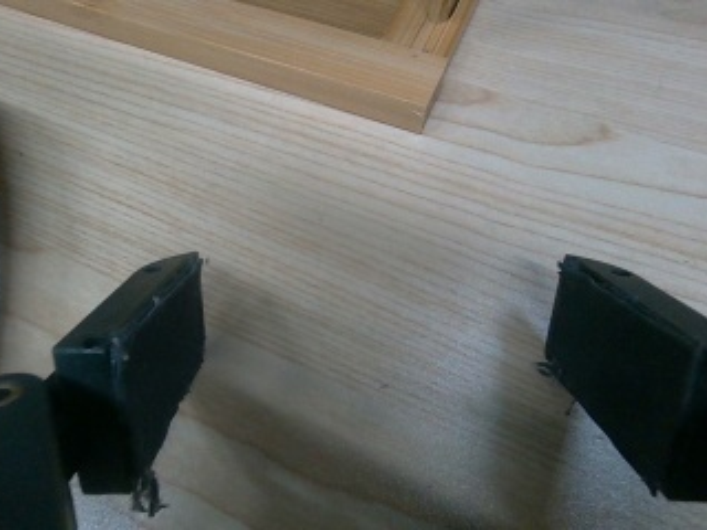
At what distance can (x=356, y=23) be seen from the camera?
15.0 centimetres

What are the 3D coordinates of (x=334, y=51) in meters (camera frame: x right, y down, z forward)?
(-0.005, -0.061, 0.136)

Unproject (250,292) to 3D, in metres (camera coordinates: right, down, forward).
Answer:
(-0.024, 0.006, 0.111)

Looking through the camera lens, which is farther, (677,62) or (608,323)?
(677,62)

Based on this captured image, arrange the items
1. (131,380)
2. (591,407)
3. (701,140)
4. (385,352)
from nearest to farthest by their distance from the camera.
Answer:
(131,380) < (591,407) < (385,352) < (701,140)

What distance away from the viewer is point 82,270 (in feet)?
0.366

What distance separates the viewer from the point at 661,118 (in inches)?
5.56

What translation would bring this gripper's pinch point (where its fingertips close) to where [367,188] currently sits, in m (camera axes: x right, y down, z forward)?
(0.001, -0.026, 0.013)

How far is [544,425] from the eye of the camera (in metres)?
0.099

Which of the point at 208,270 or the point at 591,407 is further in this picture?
the point at 208,270

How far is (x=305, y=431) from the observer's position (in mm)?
97

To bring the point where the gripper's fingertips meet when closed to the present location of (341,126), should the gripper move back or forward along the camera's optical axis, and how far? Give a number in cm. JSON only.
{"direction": "forward", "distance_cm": 2.2}

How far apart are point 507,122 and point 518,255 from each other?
0.043 meters

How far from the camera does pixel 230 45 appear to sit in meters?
0.137

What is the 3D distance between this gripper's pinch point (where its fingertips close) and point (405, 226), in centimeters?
2.0

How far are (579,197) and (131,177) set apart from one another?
0.385 feet

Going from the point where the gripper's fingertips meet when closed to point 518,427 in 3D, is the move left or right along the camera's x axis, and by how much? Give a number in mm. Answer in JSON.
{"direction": "right", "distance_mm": 30}

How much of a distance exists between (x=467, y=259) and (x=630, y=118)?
70 mm

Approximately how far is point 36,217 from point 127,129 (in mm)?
34

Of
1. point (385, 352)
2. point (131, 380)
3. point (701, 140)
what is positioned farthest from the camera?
point (701, 140)

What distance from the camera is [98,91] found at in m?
0.139

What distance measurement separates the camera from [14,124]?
0.431ft

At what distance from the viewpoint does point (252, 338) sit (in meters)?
0.105

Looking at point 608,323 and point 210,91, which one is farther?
point 210,91

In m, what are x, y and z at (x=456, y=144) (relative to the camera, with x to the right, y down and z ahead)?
(0.028, -0.033, 0.133)

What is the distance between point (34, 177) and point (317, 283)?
0.082m
